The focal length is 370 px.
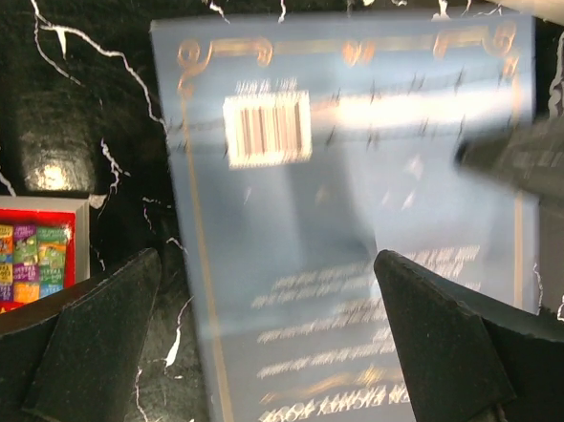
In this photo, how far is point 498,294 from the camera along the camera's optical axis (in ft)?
0.687

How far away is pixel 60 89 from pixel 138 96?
0.026m

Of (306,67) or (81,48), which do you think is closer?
(81,48)

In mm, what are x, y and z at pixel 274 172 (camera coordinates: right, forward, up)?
(-3, 159, 16)

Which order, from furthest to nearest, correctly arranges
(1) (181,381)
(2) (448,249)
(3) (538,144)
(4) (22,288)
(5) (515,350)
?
1. (2) (448,249)
2. (1) (181,381)
3. (3) (538,144)
4. (4) (22,288)
5. (5) (515,350)

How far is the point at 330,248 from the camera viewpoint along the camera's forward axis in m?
0.175

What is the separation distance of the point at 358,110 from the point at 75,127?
0.113 m

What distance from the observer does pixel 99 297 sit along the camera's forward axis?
0.094m

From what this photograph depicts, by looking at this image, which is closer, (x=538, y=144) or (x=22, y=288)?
(x=22, y=288)

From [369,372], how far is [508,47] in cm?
17.5

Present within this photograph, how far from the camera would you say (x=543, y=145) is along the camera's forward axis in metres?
0.143

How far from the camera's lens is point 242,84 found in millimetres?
147

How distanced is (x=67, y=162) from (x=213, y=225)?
60 mm

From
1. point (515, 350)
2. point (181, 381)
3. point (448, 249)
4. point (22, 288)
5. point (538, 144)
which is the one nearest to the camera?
point (515, 350)

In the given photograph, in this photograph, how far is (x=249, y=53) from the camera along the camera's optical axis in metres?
0.145

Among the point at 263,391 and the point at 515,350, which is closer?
the point at 515,350

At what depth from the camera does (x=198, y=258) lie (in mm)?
157

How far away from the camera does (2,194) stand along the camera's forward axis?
132 millimetres

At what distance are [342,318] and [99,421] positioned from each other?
119mm

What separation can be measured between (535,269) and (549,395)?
180 mm

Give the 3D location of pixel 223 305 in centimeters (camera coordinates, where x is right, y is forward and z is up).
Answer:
(-2.6, 16.5, -4.2)

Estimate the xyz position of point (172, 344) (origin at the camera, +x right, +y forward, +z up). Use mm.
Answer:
(-48, 162, -59)

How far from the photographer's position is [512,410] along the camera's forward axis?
0.071 meters
